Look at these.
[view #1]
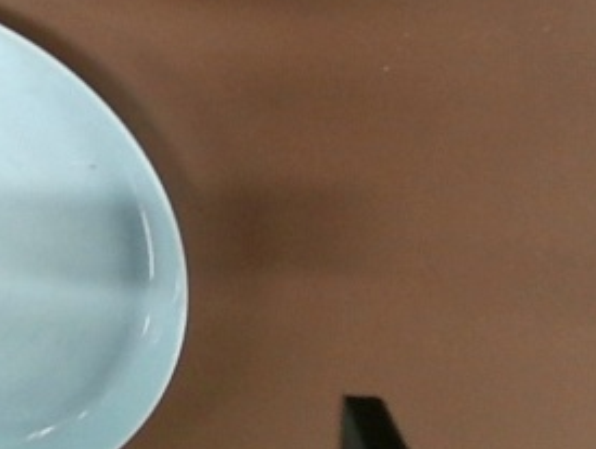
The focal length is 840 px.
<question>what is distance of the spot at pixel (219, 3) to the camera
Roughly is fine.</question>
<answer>Roughly 230 millimetres from the viewpoint.</answer>
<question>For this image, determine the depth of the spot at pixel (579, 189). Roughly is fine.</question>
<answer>265 millimetres or so.</answer>
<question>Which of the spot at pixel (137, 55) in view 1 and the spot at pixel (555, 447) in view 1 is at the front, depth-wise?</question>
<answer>the spot at pixel (137, 55) in view 1</answer>
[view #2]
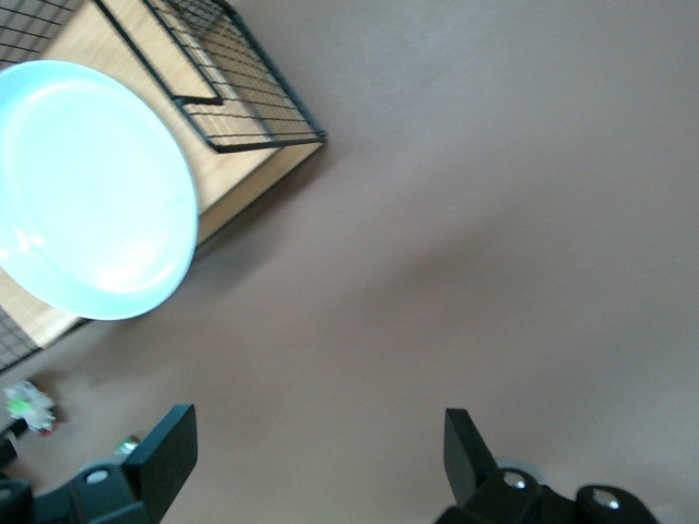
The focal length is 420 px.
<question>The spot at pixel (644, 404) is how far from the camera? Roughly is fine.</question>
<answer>Estimated at 471 millimetres.</answer>
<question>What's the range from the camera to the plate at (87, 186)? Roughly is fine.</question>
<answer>The plate at (87, 186) sits about 315 millimetres away.</answer>
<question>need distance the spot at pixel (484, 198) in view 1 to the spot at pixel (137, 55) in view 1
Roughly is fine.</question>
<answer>Best guess: 113 millimetres.</answer>
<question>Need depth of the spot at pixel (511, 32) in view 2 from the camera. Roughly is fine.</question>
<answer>Close to 386 millimetres.</answer>
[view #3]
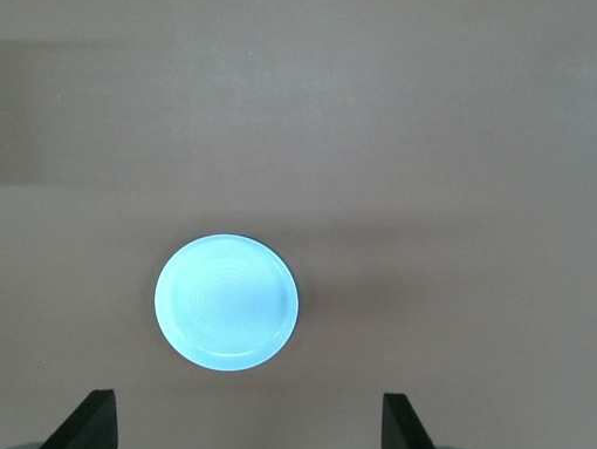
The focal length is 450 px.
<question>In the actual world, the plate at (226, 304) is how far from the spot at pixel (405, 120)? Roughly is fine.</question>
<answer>~328 millimetres</answer>
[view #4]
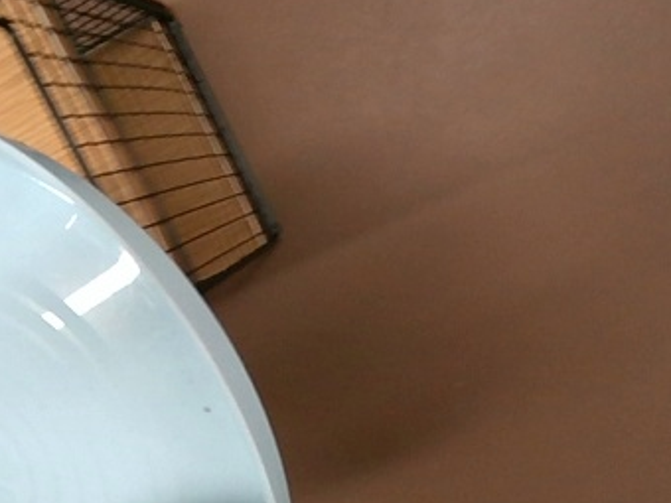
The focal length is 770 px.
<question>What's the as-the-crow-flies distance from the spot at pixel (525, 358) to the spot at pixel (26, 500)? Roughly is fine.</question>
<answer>About 353 millimetres.</answer>
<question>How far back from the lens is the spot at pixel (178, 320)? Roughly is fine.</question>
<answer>Its depth is about 153 millimetres.</answer>
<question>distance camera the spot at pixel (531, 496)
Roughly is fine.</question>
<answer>491 millimetres, roughly.</answer>
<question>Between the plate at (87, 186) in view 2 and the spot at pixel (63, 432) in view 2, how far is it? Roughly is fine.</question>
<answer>Just about 521 millimetres.</answer>
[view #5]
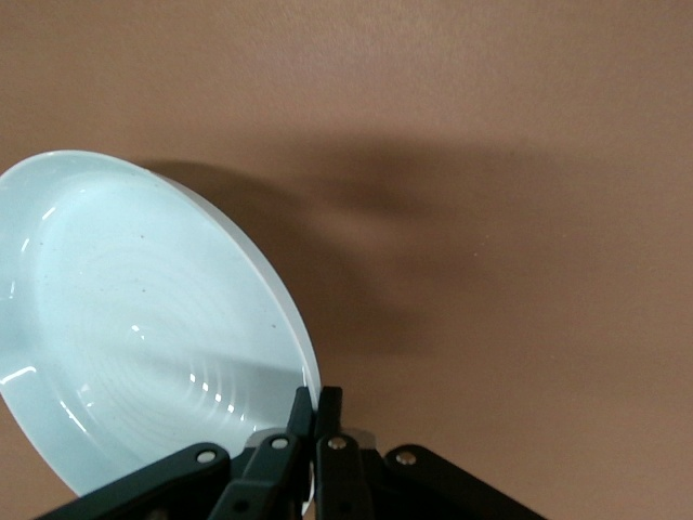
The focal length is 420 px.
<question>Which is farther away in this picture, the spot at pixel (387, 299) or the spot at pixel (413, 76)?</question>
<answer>The spot at pixel (387, 299).</answer>
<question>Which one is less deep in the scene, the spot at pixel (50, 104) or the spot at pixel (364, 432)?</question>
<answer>Should be the spot at pixel (364, 432).</answer>
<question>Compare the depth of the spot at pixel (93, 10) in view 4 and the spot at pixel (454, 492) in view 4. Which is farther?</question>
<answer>Farther: the spot at pixel (454, 492) in view 4</answer>
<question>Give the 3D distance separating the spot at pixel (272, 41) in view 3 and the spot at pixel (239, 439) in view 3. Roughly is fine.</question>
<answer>Close to 534 millimetres.</answer>
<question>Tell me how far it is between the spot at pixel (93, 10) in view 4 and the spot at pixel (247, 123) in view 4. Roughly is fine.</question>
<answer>They're about 109 millimetres apart.</answer>
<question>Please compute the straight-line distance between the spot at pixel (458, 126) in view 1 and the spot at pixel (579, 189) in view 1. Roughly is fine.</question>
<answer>It's about 43 millimetres.</answer>
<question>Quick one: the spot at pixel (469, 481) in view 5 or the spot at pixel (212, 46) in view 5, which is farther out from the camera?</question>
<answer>I'd go with the spot at pixel (212, 46) in view 5.</answer>
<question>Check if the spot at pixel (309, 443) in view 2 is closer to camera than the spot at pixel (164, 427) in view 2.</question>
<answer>Nope.</answer>
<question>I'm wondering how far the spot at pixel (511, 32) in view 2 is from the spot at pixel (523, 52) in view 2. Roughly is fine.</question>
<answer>They're about 22 millimetres apart.</answer>
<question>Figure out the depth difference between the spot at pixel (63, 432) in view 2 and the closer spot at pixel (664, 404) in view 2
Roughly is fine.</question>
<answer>Approximately 178 millimetres.</answer>
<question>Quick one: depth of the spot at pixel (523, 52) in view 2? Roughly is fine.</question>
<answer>It's roughly 390 millimetres from the lens.</answer>
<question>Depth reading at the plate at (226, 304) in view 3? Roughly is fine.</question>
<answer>595 millimetres or so.</answer>
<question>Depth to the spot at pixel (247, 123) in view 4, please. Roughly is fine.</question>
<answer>483 millimetres, roughly.</answer>
